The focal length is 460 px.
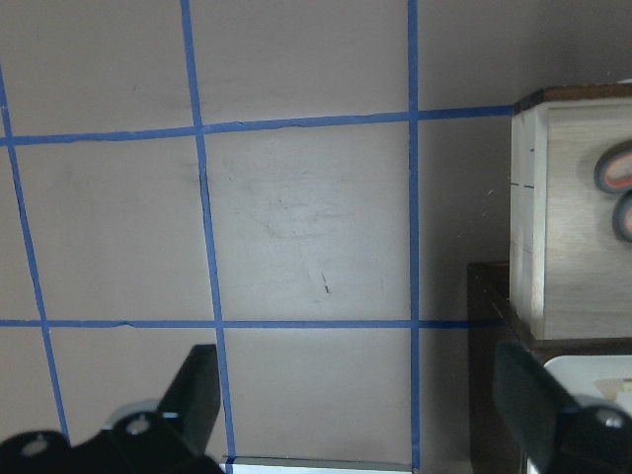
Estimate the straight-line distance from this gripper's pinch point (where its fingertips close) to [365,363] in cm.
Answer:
41.7

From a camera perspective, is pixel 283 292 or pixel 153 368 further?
pixel 153 368

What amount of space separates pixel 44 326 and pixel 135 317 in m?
0.130

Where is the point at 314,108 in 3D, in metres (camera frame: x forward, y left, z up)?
(0.501, 0.010, 0.139)

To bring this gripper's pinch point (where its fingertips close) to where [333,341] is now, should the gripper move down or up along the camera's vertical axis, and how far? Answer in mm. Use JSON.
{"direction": "down", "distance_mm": 88}

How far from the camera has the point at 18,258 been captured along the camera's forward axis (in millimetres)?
586

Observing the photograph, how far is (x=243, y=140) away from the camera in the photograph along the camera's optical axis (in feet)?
1.699

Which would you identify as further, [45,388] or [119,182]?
[45,388]

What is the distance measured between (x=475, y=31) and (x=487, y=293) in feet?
0.865

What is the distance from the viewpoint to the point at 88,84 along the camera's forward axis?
526 mm

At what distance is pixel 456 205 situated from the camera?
0.505 m

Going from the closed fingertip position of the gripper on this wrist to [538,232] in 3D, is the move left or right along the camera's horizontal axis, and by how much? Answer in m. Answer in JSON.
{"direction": "right", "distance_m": 0.144}

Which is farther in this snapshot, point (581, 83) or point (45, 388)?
point (45, 388)

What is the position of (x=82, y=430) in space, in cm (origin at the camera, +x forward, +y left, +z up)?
(63.2, 33.2, -26.7)

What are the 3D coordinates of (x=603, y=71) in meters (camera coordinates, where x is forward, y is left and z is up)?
(0.459, -0.280, 0.164)

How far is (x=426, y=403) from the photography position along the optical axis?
0.559 meters

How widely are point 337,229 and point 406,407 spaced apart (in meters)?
0.236

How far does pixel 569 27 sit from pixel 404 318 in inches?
13.70

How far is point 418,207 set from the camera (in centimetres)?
51.0

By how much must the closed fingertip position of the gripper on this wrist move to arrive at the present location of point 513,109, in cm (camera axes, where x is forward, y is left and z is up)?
(21.4, -14.2, 14.1)

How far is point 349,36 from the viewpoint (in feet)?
1.577

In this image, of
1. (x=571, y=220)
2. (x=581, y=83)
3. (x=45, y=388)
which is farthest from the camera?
(x=45, y=388)

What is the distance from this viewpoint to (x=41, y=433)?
0.095 m

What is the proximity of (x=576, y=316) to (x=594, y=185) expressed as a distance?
11.0 cm

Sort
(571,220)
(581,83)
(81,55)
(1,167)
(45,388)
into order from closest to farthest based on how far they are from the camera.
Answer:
(571,220)
(581,83)
(81,55)
(1,167)
(45,388)

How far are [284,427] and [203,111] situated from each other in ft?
1.314

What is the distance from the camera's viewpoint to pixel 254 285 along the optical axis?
21.82 inches
